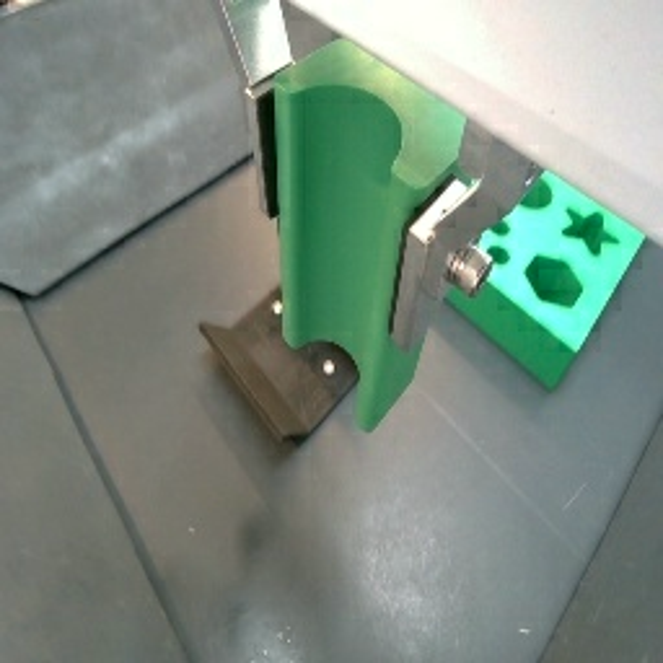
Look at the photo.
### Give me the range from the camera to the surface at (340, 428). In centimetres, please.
The depth is 36.2cm.

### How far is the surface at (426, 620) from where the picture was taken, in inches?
It's roughly 11.4in from the lens.

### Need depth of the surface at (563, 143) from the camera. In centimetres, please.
6.4cm.

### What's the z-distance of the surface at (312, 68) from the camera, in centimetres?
13.5cm.

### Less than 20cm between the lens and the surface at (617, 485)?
no

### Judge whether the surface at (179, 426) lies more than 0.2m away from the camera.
yes

